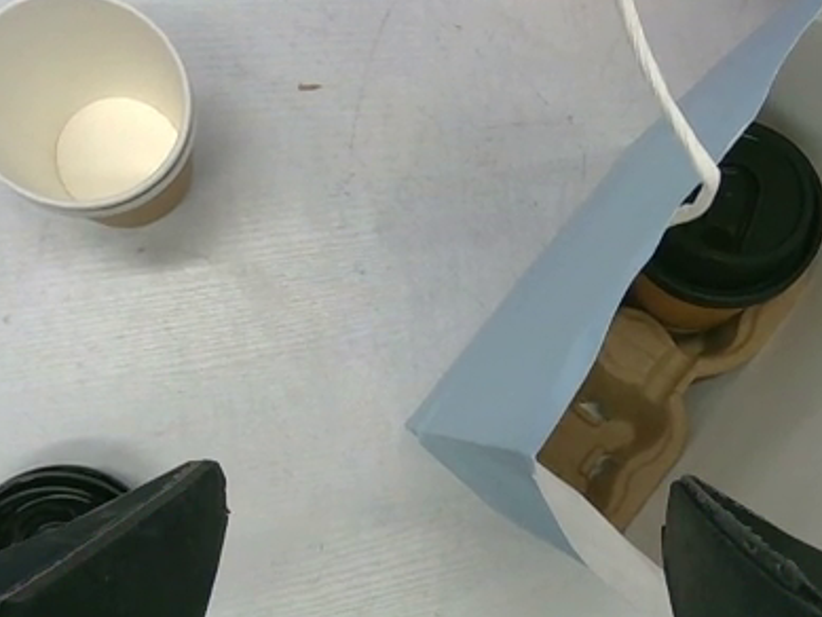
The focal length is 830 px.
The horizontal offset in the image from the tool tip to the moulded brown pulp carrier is 88mm right.
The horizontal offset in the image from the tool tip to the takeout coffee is 117mm right.
